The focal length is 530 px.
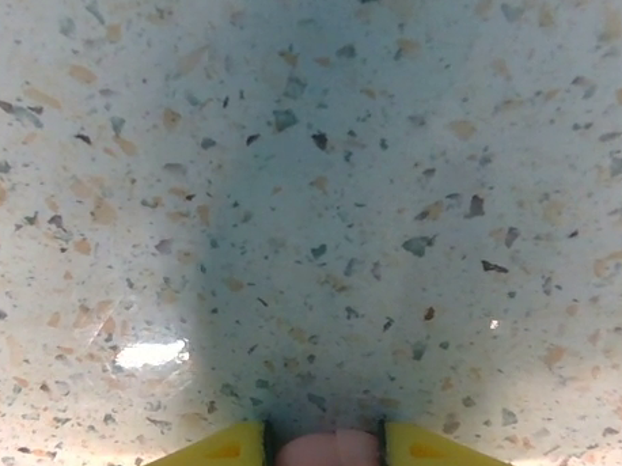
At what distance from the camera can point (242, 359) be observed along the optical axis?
8.7 centimetres

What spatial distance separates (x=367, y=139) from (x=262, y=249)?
2.2cm

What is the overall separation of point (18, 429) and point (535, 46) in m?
0.105

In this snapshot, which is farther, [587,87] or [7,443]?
[7,443]

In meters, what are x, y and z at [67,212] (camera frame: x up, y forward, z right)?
(0.003, 0.080, -0.037)

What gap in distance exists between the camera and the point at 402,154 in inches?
2.91

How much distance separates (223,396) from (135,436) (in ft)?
0.064

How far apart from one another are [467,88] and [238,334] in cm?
5.0

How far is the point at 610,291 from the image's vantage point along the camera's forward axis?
3.11 inches

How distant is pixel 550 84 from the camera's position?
7.0cm

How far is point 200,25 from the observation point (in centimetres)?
7.0

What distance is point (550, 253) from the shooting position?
3.06 inches

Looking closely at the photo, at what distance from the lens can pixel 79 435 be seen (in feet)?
0.313

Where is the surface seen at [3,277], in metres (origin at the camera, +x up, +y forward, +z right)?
(-0.007, 0.085, -0.049)

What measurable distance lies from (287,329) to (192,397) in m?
0.022

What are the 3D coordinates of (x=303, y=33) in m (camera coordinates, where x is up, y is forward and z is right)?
(0.026, 0.069, -0.001)

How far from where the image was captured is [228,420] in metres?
0.092

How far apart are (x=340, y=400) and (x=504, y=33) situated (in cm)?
6.1

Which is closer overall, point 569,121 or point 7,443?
point 569,121

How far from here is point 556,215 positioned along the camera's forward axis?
0.248 ft
